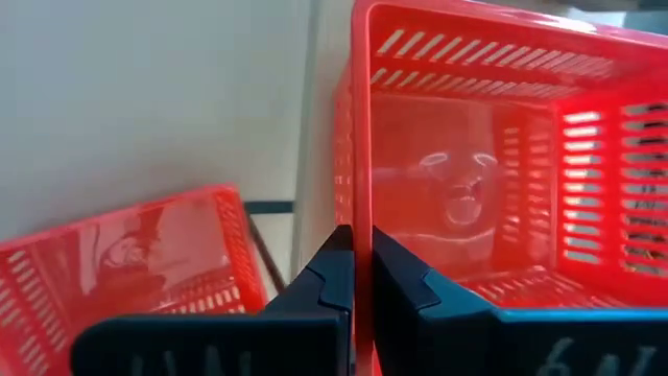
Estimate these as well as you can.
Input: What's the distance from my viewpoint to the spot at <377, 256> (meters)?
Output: 0.084 m.
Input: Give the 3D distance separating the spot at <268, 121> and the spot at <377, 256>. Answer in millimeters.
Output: 214 mm.
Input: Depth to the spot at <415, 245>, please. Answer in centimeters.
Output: 18.6 cm.
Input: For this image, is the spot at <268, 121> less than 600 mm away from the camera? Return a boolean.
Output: True
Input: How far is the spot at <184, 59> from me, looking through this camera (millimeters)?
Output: 242 mm.
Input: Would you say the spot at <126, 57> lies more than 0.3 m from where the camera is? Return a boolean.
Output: False
